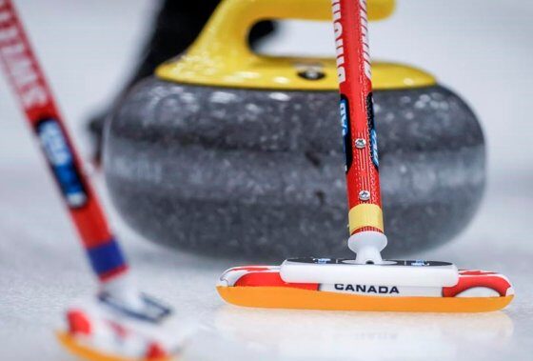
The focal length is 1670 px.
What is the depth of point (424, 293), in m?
1.147
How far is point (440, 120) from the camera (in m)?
1.326
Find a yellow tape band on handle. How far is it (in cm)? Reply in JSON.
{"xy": [365, 217], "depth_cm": 118.4}
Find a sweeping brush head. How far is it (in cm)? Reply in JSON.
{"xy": [365, 290], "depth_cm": 114.5}
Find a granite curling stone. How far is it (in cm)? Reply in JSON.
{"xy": [286, 170], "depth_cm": 128.0}
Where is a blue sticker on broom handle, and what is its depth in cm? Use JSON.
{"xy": [62, 162], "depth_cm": 100.8}
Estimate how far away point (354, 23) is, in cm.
123.2
